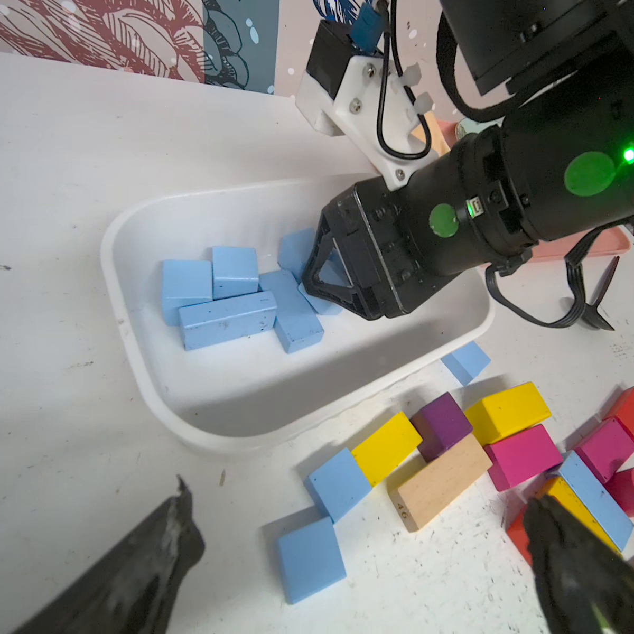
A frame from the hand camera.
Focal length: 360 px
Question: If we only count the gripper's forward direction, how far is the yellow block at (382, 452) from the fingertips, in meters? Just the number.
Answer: 0.106

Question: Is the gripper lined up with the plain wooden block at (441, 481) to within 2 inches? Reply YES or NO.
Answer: NO.

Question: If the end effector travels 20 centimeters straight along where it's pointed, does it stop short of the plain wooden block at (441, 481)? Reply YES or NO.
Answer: NO.

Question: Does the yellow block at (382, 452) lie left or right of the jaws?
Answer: right

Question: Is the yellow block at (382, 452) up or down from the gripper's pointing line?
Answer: down

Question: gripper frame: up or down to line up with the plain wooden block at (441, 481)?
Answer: down

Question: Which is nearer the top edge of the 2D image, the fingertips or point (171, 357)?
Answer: Point (171, 357).

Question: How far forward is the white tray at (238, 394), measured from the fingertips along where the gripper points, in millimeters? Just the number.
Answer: 122

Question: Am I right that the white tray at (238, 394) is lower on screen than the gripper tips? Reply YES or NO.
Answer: NO.

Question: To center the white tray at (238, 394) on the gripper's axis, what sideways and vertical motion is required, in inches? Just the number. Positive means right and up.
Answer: [-3.1, -2.5]

